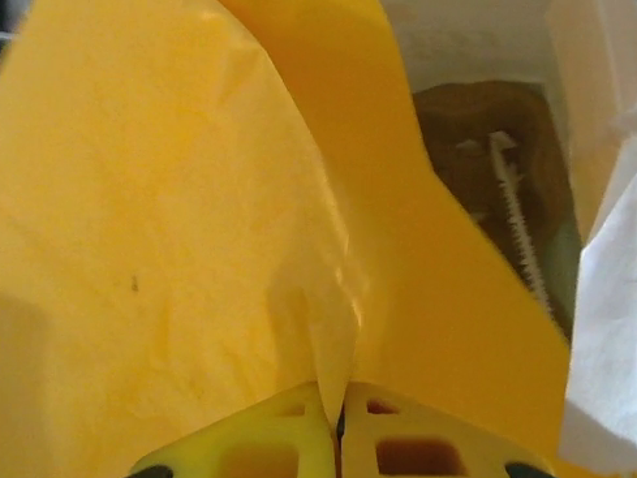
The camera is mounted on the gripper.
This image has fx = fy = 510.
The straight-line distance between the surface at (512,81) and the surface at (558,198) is 2.8 in.
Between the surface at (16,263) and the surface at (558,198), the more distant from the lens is the surface at (558,198).
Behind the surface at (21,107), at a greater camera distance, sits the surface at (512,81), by 6.4 in.
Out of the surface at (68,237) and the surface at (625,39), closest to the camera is the surface at (625,39).
